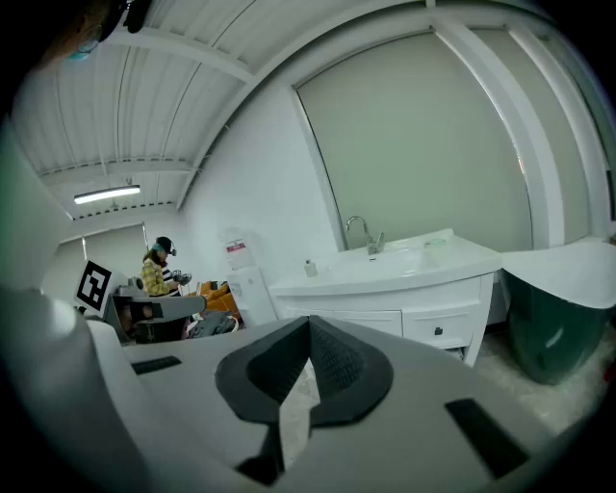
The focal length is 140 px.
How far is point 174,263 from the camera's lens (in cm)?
300.7

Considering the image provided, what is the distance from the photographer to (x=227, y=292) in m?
1.928

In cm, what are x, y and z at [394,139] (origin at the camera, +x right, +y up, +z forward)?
(62.7, 78.9, 84.3)

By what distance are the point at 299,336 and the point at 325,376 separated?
33mm

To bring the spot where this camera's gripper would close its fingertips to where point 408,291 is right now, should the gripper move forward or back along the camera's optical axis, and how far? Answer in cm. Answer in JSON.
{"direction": "forward", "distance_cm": 34.6}

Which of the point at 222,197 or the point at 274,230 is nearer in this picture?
the point at 274,230

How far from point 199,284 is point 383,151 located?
12.519ft

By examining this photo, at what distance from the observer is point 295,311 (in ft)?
2.540

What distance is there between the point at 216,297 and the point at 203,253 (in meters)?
1.492

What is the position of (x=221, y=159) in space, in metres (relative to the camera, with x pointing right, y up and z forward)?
(-1.262, 1.251, 1.740)

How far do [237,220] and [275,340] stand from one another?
1951 mm

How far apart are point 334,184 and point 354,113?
649 millimetres

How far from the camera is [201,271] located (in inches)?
122.44

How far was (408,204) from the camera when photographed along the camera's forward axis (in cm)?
90.4

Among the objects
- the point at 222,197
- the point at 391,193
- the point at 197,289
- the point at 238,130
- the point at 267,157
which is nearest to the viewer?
the point at 391,193

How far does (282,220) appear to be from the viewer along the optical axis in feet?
4.386

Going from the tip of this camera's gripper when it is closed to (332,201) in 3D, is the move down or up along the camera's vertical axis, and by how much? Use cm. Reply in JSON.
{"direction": "up", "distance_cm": 41.9}

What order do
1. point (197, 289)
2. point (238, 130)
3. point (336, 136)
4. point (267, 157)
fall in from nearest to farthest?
point (336, 136) → point (267, 157) → point (238, 130) → point (197, 289)

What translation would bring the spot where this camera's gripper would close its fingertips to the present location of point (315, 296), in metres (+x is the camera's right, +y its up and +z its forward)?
(0.036, -0.186, 0.563)

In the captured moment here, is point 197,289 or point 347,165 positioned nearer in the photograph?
point 347,165

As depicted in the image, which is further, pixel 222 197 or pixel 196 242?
pixel 196 242

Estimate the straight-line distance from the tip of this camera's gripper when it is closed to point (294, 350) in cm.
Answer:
2.7

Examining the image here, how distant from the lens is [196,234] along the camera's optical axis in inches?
110.19

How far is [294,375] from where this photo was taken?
81 millimetres

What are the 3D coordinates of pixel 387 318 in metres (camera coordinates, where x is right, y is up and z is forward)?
(0.314, -0.291, 0.509)

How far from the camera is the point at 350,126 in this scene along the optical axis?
3.207 feet

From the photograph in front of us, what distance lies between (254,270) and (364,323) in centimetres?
137.1
